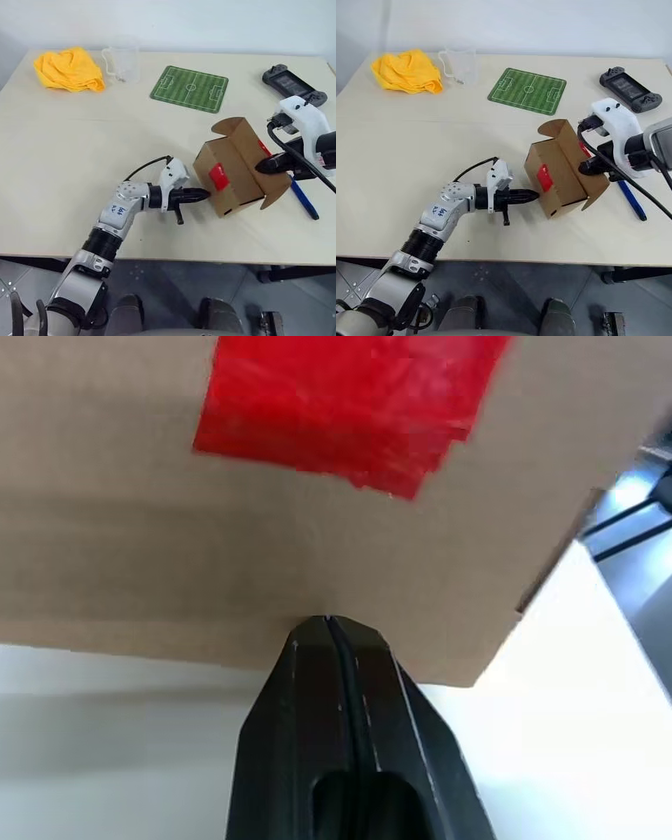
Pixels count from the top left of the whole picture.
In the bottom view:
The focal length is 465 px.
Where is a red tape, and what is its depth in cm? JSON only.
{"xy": [355, 397], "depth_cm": 6.8}
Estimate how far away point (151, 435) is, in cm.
6.9
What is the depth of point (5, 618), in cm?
8.5
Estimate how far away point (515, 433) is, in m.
0.075
